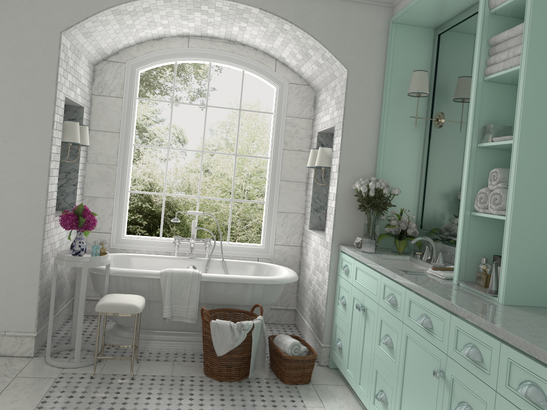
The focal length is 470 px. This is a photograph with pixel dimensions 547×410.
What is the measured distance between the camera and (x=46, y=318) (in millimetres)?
4236

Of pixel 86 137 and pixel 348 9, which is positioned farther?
pixel 86 137

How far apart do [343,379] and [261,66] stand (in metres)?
3.41

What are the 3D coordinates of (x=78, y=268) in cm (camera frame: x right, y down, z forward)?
(-174, 74, 423)

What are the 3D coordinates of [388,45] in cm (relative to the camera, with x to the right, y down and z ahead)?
(106, -129, 436)

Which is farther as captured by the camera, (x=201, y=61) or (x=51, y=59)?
(x=201, y=61)

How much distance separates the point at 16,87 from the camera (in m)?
3.93

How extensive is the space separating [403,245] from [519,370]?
2102mm

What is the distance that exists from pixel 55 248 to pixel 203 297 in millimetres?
1419

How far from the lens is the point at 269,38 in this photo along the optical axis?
4.91 m

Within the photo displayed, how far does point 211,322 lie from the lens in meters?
3.83

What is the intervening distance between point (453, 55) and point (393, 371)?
2.64 meters

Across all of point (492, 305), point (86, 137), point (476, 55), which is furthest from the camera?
point (86, 137)

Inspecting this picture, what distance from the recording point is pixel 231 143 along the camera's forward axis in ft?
34.4

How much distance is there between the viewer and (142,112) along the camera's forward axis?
1018cm

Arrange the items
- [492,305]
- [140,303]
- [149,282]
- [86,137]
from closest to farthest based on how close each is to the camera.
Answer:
[492,305] → [140,303] → [149,282] → [86,137]

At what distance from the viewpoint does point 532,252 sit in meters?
2.46

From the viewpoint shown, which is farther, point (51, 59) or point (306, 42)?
point (306, 42)

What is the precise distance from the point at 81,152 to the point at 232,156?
5667 mm

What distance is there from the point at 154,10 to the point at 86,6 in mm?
616

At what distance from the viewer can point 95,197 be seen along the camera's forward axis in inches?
205

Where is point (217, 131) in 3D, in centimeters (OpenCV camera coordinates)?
(-123, -119, 1044)

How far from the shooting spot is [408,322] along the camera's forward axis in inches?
112
